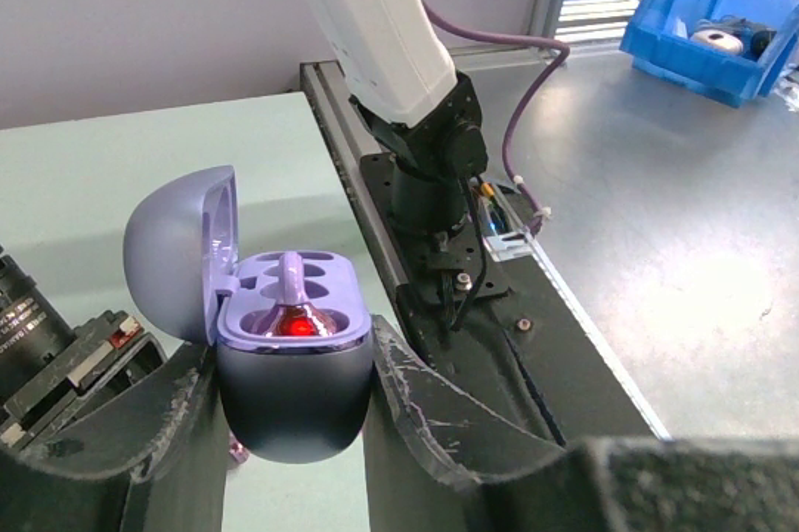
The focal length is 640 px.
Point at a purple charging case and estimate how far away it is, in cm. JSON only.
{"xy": [293, 380], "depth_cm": 10.2}
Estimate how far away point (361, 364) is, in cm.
10.6
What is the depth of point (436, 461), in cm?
6.7
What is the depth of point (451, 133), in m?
0.438
